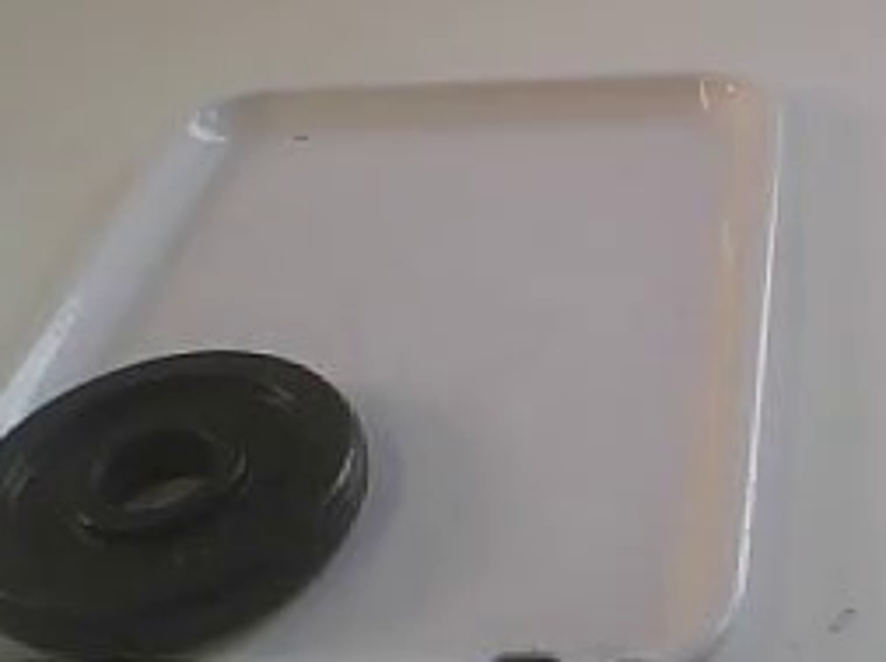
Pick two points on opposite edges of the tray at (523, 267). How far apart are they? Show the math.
Physical size ≈ 19.8 cm
Edges: (1, 390), (761, 390)
Size in the image = 761 - 1 = 760 px
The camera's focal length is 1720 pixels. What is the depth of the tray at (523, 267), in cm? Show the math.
Distance from the camera = focal length · physical size / size in the image = 1720 · 19.8 / 760 = 44.8 cm
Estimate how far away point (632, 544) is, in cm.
37.8
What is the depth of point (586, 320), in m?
0.45
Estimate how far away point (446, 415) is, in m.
0.42
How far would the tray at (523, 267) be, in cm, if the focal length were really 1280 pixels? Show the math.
Distance from the camera = focal length · physical size / size in the image = 1280 · 19.8 / 760 = 33.3 cm
